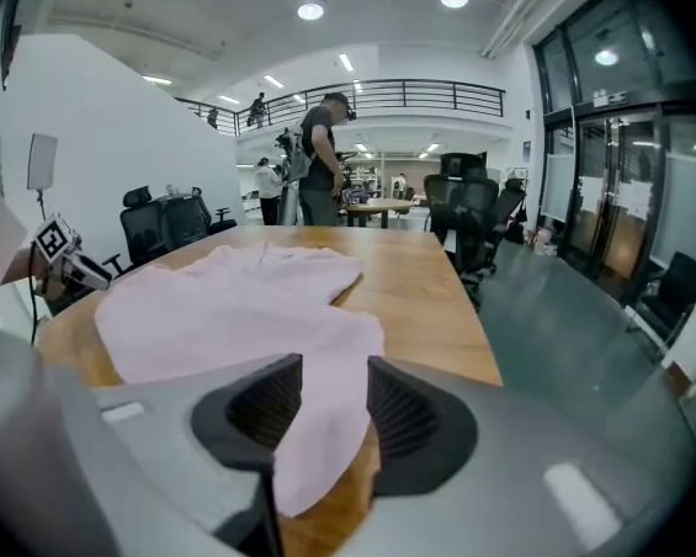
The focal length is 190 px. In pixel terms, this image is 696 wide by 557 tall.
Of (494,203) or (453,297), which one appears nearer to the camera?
(453,297)

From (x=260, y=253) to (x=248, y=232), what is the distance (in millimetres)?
374

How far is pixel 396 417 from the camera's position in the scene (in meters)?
0.08

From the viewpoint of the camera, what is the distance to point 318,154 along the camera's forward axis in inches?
40.27

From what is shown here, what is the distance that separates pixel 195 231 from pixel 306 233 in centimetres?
225.7

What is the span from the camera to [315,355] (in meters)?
0.20

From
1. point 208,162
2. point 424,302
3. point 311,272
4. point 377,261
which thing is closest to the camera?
point 424,302

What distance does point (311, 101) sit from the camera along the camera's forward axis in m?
3.74

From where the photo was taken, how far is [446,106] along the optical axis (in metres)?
3.17

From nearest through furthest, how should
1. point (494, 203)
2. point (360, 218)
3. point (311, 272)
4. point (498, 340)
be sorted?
point (311, 272), point (494, 203), point (498, 340), point (360, 218)

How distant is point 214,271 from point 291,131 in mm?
1153

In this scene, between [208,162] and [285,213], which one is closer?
[285,213]

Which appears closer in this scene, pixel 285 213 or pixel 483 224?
pixel 483 224

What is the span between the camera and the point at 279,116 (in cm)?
394.7

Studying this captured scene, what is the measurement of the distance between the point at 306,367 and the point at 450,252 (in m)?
1.36

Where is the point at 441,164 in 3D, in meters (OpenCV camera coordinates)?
(0.650, -0.759, 1.065)

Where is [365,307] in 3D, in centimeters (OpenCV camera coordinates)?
(2.8, 4.7, 30.3)

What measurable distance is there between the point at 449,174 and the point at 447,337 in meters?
1.18

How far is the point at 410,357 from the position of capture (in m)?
0.21

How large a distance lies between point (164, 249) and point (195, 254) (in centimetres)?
130.4

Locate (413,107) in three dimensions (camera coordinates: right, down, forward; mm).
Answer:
(1632, -3974, 3272)

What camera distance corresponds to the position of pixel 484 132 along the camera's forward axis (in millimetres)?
3163

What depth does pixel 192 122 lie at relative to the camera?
1.90 meters
